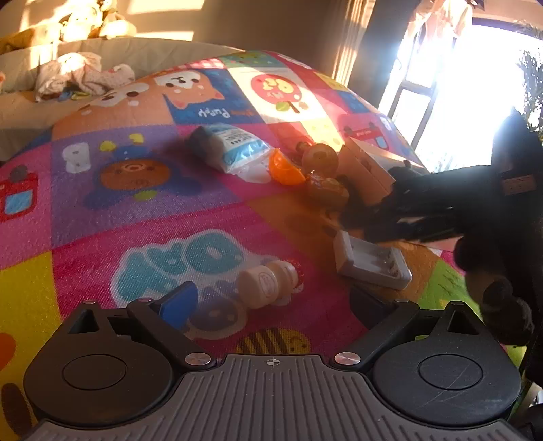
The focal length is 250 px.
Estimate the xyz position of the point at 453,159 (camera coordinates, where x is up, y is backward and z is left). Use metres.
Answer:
(0.741, -2.310, -2.095)

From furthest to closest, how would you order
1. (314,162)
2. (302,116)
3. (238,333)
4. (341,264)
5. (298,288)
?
1. (302,116)
2. (314,162)
3. (341,264)
4. (298,288)
5. (238,333)

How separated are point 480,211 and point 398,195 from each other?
0.062 m

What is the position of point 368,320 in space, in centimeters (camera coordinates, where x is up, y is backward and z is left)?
(-4.7, -11.2, -4.7)

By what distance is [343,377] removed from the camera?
0.053 meters

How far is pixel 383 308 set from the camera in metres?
0.100

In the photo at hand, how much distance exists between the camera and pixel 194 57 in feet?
3.242

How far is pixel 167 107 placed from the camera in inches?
14.25

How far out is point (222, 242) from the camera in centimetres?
20.9

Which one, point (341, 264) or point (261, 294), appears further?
point (341, 264)

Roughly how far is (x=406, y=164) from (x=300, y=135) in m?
0.229

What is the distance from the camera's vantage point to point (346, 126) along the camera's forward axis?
600mm

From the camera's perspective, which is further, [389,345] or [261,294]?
[261,294]

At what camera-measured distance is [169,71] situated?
1.423 feet

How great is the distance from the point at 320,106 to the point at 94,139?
51.6 cm

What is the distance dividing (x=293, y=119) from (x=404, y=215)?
1.408 ft

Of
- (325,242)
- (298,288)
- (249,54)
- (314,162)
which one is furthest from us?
(249,54)

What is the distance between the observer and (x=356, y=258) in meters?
0.220

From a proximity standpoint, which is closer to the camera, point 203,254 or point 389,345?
point 389,345

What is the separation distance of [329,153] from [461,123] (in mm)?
2883

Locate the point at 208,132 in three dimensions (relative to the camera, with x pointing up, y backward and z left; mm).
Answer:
(115, -298, 79)

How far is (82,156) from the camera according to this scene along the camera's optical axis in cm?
24.0

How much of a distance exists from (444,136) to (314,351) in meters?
3.219
